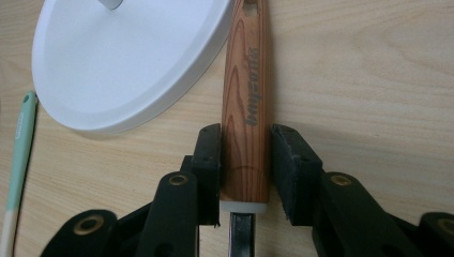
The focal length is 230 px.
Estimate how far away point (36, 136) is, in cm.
20.3
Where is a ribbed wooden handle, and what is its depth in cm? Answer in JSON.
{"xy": [244, 182], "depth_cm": 8.4}
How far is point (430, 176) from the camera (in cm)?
8.8
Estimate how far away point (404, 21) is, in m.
0.102
